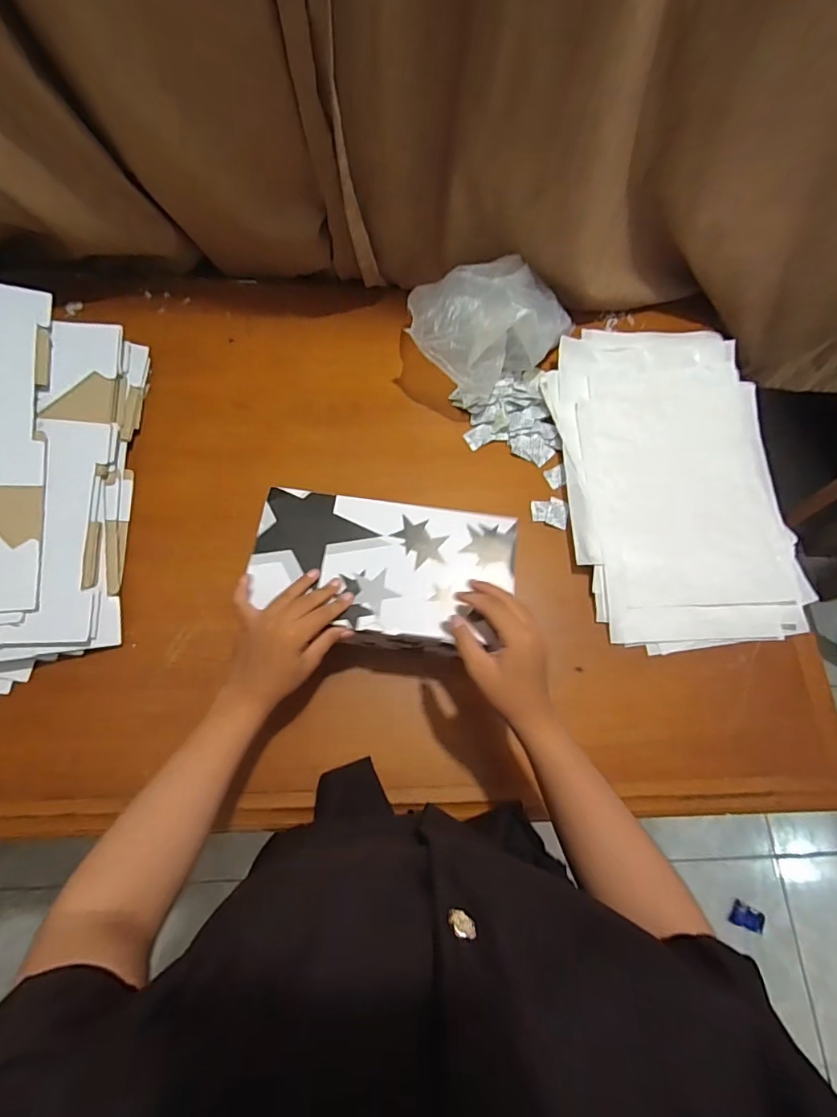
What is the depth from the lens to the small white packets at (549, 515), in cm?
67.1
